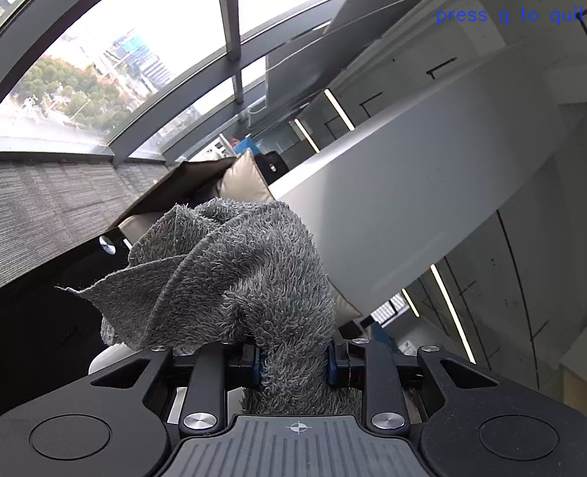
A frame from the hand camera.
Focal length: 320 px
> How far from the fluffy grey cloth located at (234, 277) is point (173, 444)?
The vector from point (173, 444) to the fluffy grey cloth located at (234, 277) has a length of 2.4 inches.
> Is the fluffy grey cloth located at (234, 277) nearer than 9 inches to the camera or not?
yes
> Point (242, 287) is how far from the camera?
Point (242, 287) has a depth from the camera of 4.2 inches.
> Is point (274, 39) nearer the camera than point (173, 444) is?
no
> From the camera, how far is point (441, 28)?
The distance from the camera to point (441, 28) is 136.3 inches.
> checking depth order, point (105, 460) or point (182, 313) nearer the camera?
Between point (105, 460) and point (182, 313), the one more in the foreground is point (105, 460).
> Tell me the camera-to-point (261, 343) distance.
From the viewpoint of this photo, point (261, 343) is 4.0 inches away.
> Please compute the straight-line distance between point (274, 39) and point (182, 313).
The real-world distance between point (274, 39) and point (182, 313) is approximately 95.0 inches.
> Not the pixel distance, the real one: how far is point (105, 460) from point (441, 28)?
The real-world distance between point (105, 460) and point (441, 28) is approximately 198.2 inches.
